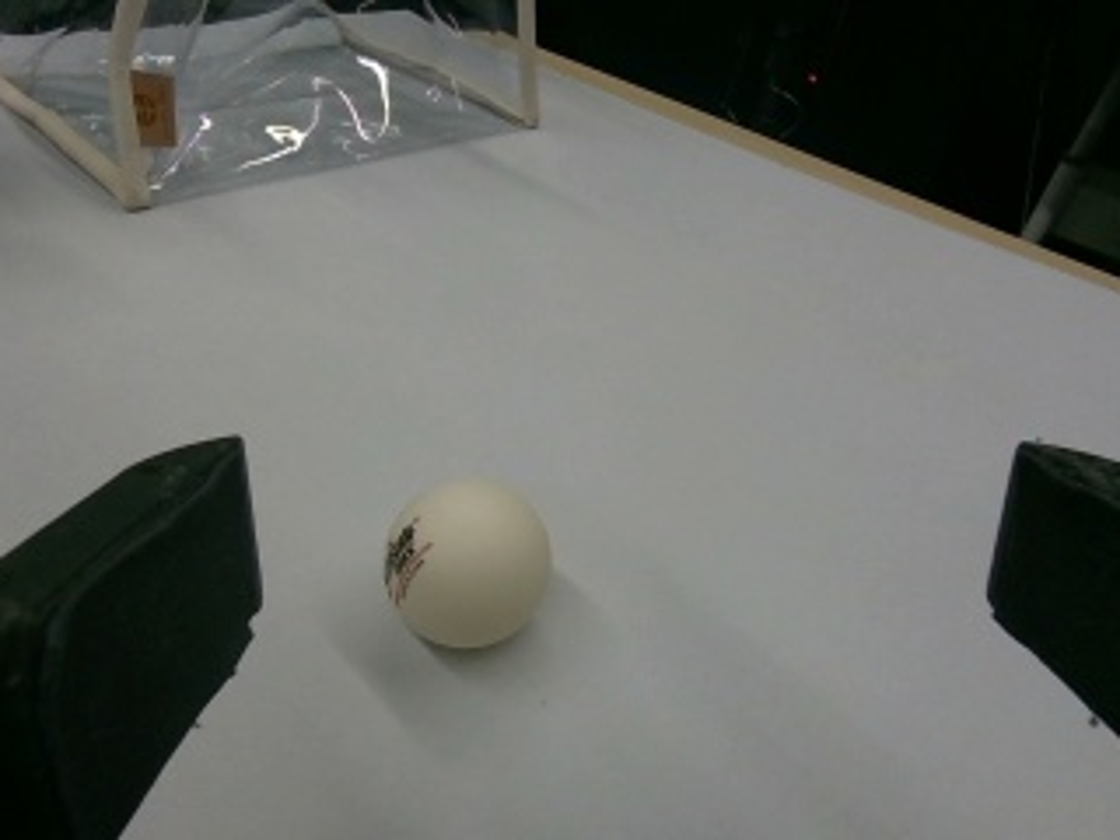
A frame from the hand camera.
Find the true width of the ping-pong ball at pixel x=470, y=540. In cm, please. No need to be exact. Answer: 4 cm.
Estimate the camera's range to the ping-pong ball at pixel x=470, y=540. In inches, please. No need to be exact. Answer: 7 in.
